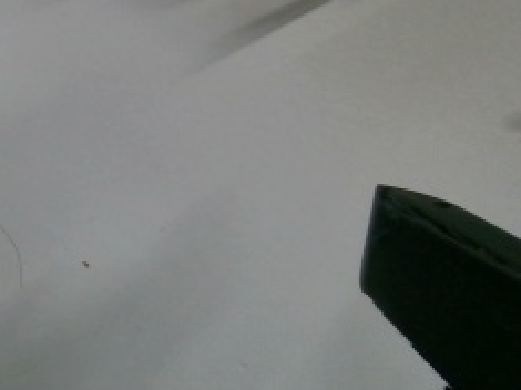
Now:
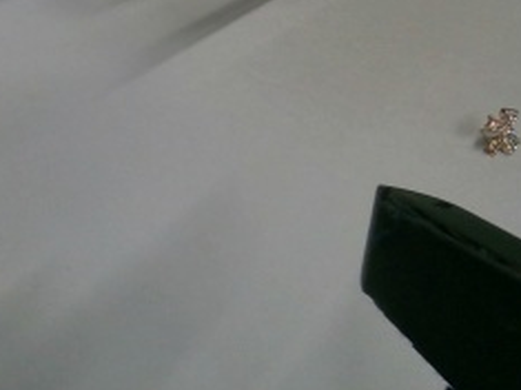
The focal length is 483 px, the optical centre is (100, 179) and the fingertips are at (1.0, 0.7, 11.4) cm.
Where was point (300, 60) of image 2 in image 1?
[356, 58]
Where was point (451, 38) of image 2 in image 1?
[496, 42]
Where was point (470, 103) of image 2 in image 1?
[518, 100]
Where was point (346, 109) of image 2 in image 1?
[401, 104]
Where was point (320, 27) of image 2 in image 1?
[373, 29]
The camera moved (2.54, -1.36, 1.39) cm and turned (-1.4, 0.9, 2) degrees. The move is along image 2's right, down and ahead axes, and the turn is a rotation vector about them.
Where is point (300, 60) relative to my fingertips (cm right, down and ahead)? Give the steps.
Match in image 1: (356, 58)
Lens distortion: small
Corrected for the turn = (356, 58) rotated by (1.4, -0.9, -2) degrees = (343, 38)
Shift in x = 343 - 300 = 43 px
Pixels from centre = 343 - 100 = 243 px
Depth = (focal length * move right - pixels from centre * move ahead) / shift = (483 * 2.54 - 243 * 1.39) / 43 = (1226.82 - 337.77) / 43 = 889.05 / 43 = 20.7 cm
Right of the camera = (x - centre x) * depth / focal length = (300 - 100) * 20.7 / 483 = 8.6 cm
Down from the camera = (y - centre y) * depth / focal length = (60 - 179) * 20.7 / 483 = -5.1 cm
Offset = (right, down, depth) - fingertips = (8.6, -5.1, 20.7) - (1.0, 0.7, 11.4) = (7.6, -5.8, 9.3) cm
If I closed now, would that point be between the fingertips? no
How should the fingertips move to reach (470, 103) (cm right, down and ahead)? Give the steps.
Match in image 1: (518, 100)
Lens distortion: small
Corrected for the turn = (518, 100) rotated by (1.4, -0.9, -2) degrees = (504, 75)
Shift in x = 504 - 470 = 34 px
Pixels from centre = 504 - 100 = 404 px
Depth = (focal length * move right - pixels from centre * move ahead) / shift = (483 * 2.54 - 404 * 1.39) / 34 = (1226.82 - 561.56) / 34 = 665.26 / 34 = 19.6 cm
Right of the camera: about 15.2 cm
Down from the camera: about -3.1 cm
Offset = (right, down, depth) - fingertips = (15.2, -3.1, 19.6) - (1.0, 0.7, 11.4) = (14.2, -3.8, 8.2) cm
If I closed now, would that point be between the fingertips? no
